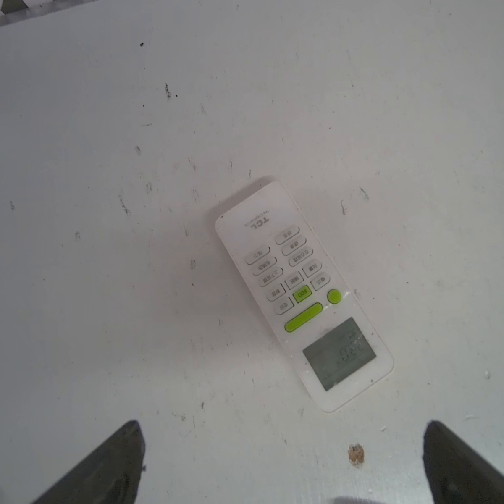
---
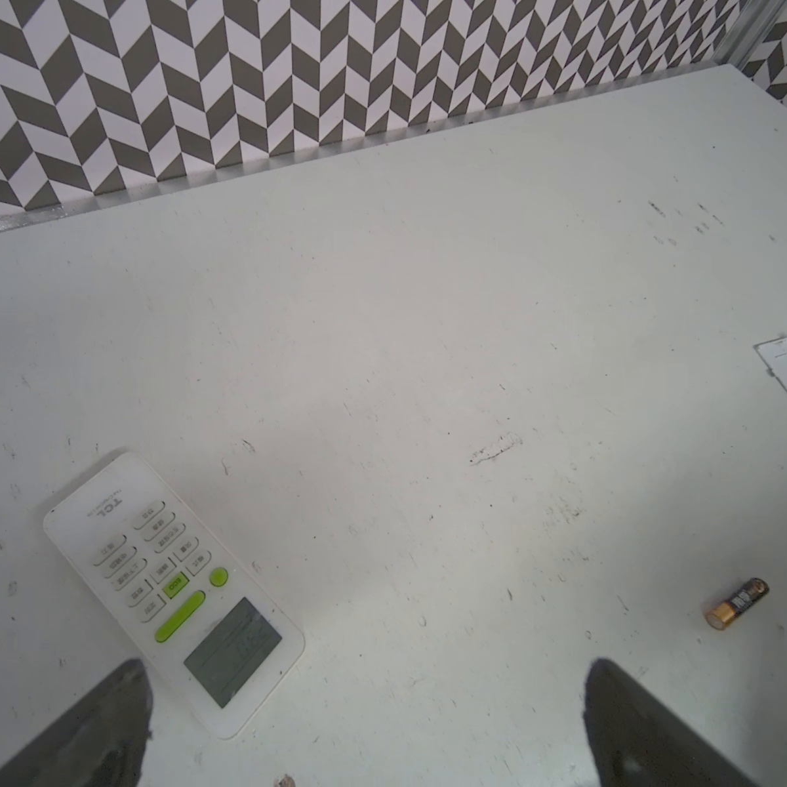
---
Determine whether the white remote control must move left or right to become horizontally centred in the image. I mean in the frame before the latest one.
left
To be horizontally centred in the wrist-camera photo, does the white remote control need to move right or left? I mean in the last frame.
right
